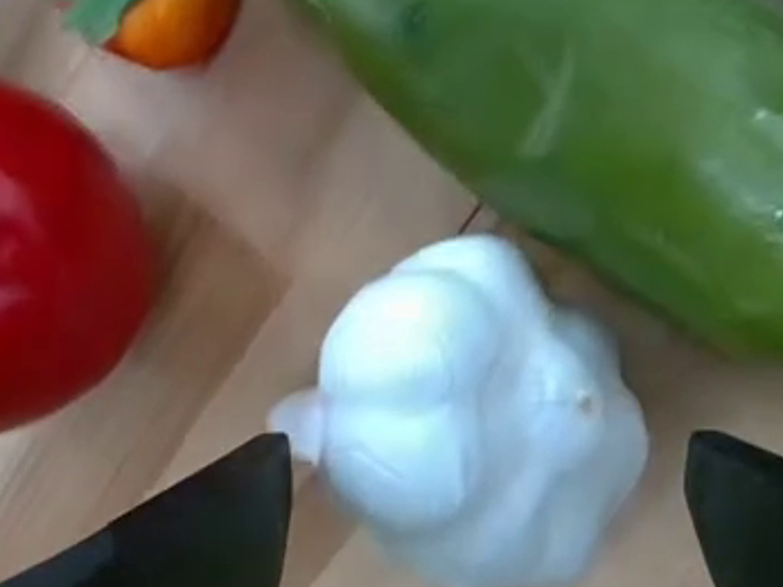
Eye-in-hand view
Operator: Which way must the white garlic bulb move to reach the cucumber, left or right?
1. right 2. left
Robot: 1
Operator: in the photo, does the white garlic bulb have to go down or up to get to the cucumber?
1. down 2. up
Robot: 2
